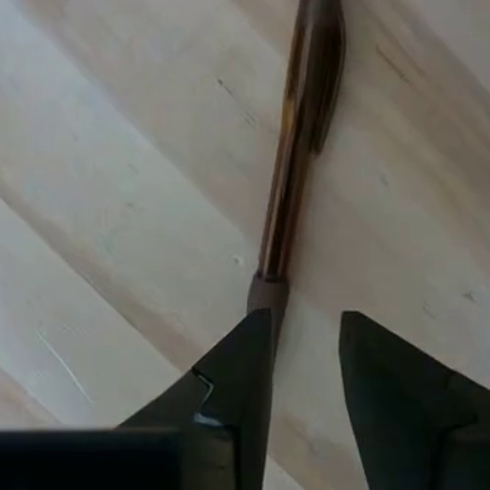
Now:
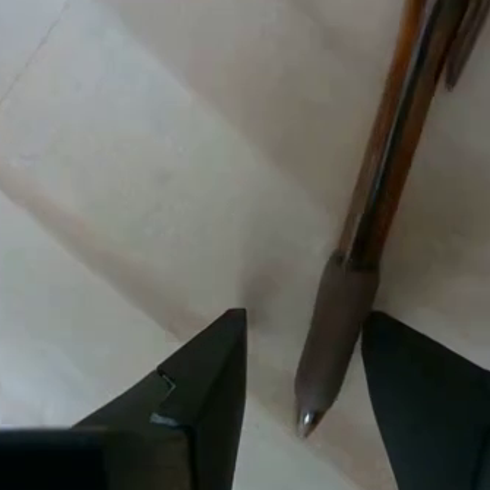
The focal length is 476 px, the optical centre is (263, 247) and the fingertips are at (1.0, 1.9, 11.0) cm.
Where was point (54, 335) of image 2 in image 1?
[48, 326]
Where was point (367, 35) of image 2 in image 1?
[275, 115]
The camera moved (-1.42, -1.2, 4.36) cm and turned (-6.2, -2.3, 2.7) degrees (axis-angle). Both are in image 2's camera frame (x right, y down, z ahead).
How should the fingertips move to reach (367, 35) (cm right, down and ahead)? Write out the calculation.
In image 1: (275, 115)
Lens distortion: small
Without the rotation = (275, 115) rotated by (6.2, 2.3, -2.7) degrees = (287, 56)
Parallax in x = 287 - 367 = -80 px
Pixels from centre = 287 - 263 = 24 px
Depth = (focal length * move right - pixels from centre * move ahead) / parallax = (476 * (-1.42) - 24 * 4.36) / (-80) = (-675.92 - 104.64) / (-80) = -780.56 / (-80) = 9.8 cm
Right of the camera = (x - centre x) * depth / focal length = (367 - 263) * 9.8 / 476 = 2.1 cm
Down from the camera = (y - centre y) * depth / focal length = (35 - 247) * 9.8 / 476 = -4.4 cm
Offset = (right, down, depth) - fingertips = (2.1, -4.4, 9.8) - (1.0, 1.9, 11.0) = (1.1, -6.3, -1.2) cm
Between the fingers? no
